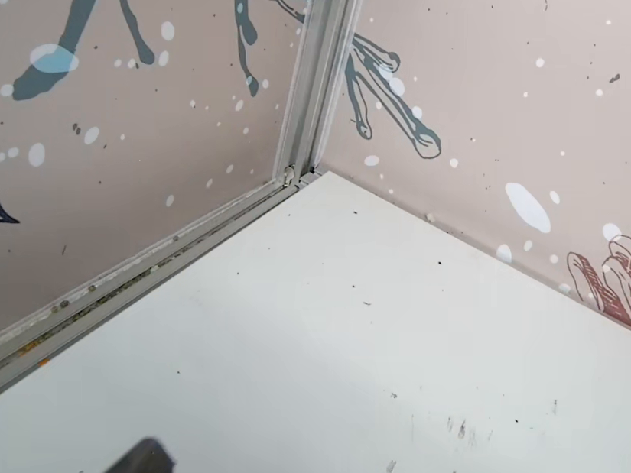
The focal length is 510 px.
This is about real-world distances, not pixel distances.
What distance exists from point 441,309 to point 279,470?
0.195m

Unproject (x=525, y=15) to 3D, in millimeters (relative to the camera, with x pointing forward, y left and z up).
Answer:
(465, -209, 206)

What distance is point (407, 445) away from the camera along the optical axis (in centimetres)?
34.6

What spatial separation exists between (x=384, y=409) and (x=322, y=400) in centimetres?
4.2

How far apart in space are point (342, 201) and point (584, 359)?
0.910 ft

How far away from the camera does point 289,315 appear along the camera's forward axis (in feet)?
1.358

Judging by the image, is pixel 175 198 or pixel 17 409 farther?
pixel 175 198

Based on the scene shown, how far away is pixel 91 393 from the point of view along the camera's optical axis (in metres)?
0.341

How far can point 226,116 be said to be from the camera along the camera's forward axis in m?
0.517

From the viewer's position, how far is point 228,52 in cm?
47.4

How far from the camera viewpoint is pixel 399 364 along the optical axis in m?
0.398

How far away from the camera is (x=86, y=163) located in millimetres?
410

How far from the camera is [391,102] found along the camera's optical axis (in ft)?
1.884

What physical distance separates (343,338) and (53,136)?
23.5 cm

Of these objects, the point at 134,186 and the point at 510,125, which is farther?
the point at 510,125

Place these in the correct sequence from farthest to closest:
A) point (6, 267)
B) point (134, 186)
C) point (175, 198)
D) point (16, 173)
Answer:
1. point (175, 198)
2. point (134, 186)
3. point (6, 267)
4. point (16, 173)

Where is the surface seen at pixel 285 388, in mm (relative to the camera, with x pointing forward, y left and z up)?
(364, 15, -91)

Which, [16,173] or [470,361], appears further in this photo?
[470,361]

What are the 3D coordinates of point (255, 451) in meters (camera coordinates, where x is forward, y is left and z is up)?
(0.328, 0.030, -0.114)

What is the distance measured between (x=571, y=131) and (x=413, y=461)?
338 millimetres

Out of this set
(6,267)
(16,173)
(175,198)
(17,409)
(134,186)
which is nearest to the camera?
(17,409)

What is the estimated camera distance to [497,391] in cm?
39.3

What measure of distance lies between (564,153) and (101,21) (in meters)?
0.424
